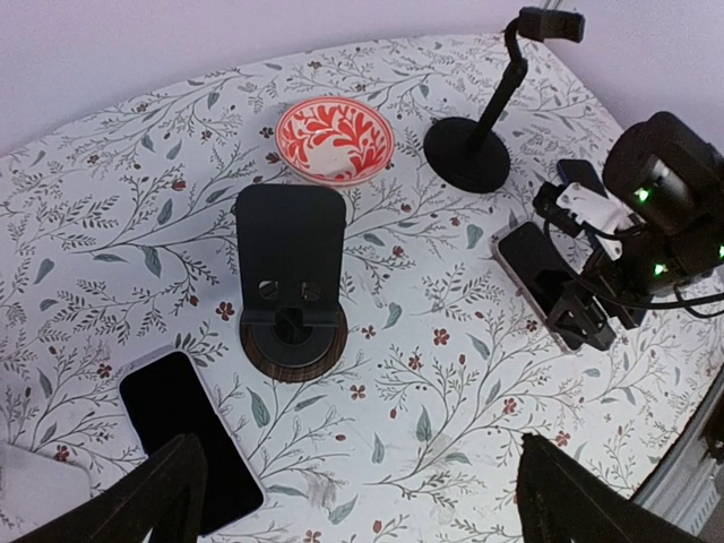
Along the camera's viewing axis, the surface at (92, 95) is 15.0 inches out.
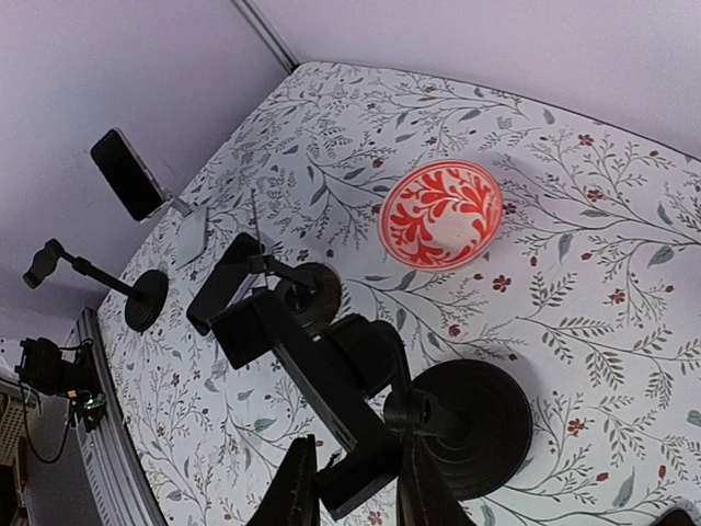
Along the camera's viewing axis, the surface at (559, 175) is 13.3 inches out.
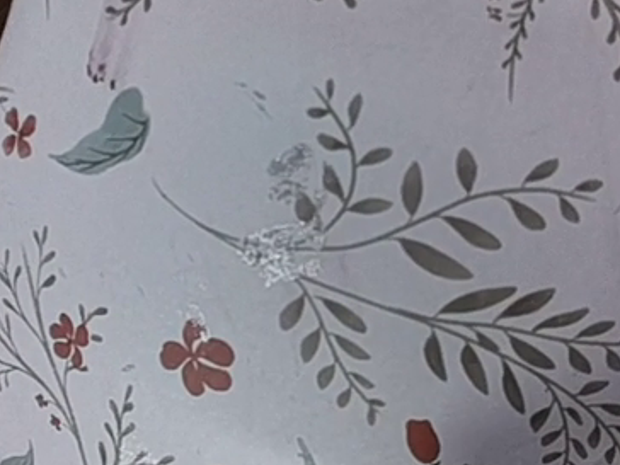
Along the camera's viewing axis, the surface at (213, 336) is 4.5 inches out.
